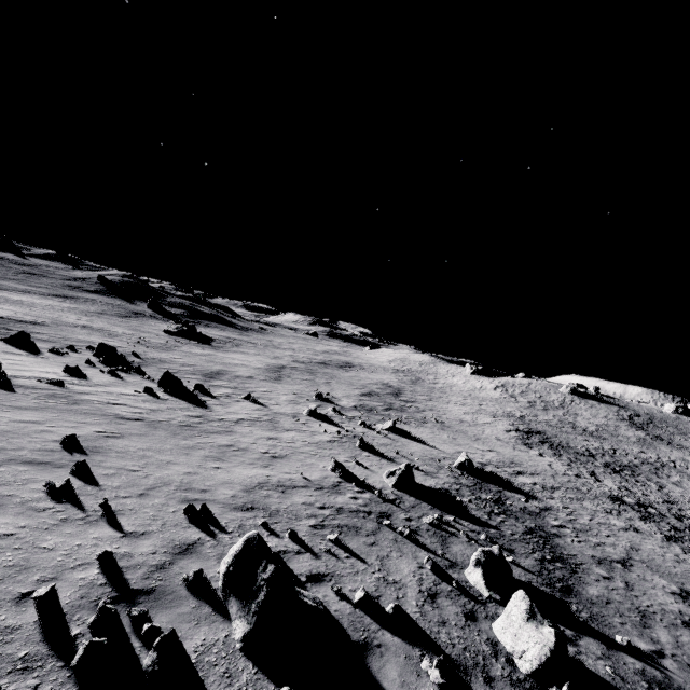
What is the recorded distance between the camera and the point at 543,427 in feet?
162

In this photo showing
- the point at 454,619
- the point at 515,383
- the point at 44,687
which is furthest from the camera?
the point at 515,383

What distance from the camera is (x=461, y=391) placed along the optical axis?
68188 mm

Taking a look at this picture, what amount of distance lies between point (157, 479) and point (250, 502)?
290 cm

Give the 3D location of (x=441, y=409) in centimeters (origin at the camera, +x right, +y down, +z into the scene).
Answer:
(1323, 880, 4731)

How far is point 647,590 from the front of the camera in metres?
13.5

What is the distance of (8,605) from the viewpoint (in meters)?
5.01

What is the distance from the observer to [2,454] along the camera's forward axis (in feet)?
30.2

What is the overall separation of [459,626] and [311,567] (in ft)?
12.4

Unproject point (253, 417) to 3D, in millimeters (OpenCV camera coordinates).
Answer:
(-5974, 4772, 22625)

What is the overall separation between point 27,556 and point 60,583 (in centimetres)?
96

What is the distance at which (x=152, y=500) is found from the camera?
9195 mm

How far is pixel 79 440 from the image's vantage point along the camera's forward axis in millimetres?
11625

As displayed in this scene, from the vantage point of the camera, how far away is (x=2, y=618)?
480 centimetres

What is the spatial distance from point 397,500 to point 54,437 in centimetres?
1313

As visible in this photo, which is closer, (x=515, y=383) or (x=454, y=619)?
(x=454, y=619)

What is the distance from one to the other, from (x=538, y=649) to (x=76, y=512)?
10517 mm

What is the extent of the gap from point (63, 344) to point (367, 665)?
36.8 m

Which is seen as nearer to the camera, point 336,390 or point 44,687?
point 44,687

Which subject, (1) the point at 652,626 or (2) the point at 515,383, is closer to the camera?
(1) the point at 652,626

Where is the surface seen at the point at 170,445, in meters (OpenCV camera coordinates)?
(-6.94, 4.02, 13.75)

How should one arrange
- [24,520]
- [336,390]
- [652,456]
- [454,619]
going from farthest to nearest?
[652,456]
[336,390]
[454,619]
[24,520]

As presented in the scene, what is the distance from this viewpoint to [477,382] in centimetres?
7900
